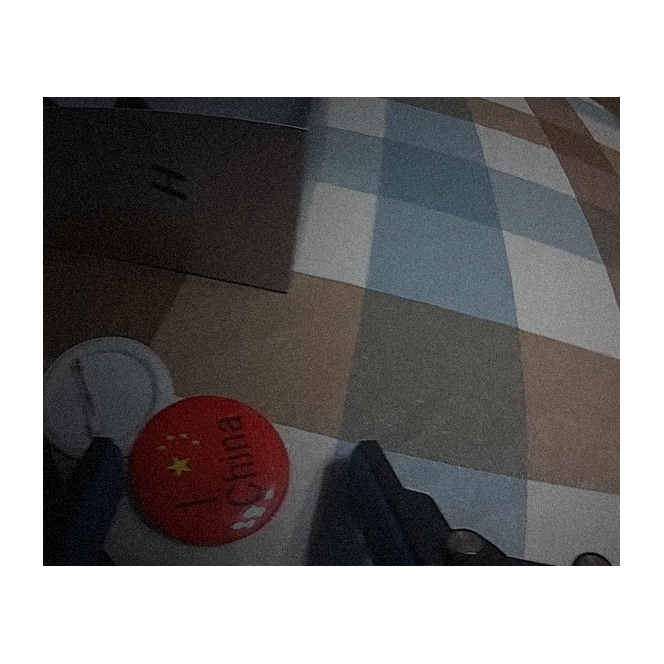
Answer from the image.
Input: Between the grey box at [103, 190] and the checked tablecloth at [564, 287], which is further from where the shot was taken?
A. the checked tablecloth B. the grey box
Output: A
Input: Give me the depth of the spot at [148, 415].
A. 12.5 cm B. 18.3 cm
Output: A
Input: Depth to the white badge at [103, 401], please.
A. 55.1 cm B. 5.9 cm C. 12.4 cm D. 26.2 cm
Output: C
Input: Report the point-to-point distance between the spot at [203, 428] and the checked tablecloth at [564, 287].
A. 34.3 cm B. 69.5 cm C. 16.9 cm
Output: C
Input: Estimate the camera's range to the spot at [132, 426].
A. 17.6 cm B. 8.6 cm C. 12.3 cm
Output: C
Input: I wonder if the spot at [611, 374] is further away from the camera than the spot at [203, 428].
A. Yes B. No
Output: A
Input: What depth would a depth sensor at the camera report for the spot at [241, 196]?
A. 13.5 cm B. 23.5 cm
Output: A
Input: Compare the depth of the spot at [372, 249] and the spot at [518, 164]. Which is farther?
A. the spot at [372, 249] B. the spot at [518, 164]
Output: B
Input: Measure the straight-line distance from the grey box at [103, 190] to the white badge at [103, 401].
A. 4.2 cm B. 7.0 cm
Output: B
